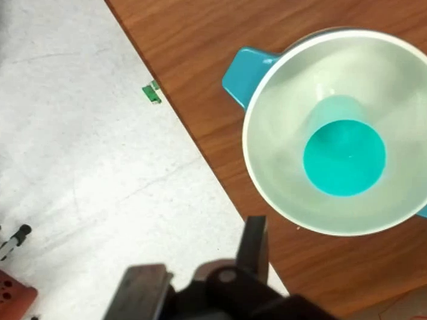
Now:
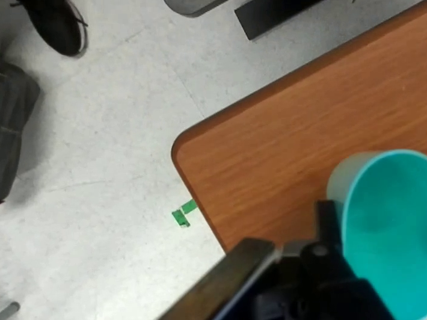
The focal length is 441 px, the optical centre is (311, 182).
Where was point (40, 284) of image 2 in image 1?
[15, 160]
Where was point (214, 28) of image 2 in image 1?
out of view
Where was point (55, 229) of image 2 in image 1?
[23, 103]
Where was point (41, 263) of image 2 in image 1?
[14, 138]
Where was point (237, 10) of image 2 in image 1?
out of view
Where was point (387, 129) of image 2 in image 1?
out of view
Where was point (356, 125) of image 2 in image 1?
out of view
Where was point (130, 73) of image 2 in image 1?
out of view
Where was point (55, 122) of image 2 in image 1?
out of view
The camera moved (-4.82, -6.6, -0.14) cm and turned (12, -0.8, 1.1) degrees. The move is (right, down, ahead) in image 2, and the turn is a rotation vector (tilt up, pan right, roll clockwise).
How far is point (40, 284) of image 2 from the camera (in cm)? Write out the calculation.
Match in image 1: (15, 160)
Lens distortion: small
Corrected for the turn = (15, 160) rotated by (-12, 0.8, -1.1) degrees = (21, 258)
Disparity in y = 258 - 284 = -26 px
Pixels from centre = 258 - 182 = 76 px
Depth = (focal length × move down - pixels from centre × move ahead) / disparity = (441 × (-6.6) - 76 × (-0.14)) / (-26) = (-2910.6 - (-10.64)) / (-26) = -2899.96 / (-26) = 111.5 cm
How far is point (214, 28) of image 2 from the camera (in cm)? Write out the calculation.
Match in image 1: out of view, so can't triangulate
Depth by eye ≈ 98.7 cm
